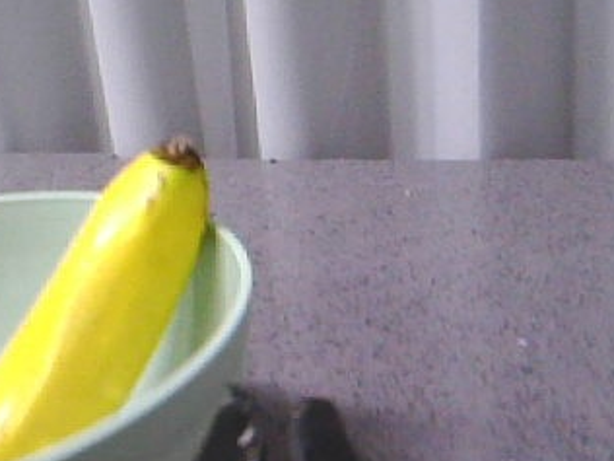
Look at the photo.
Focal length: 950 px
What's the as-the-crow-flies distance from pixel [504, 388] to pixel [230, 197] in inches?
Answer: 11.2
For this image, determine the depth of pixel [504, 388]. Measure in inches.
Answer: 15.2
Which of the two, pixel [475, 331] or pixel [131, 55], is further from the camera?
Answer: pixel [131, 55]
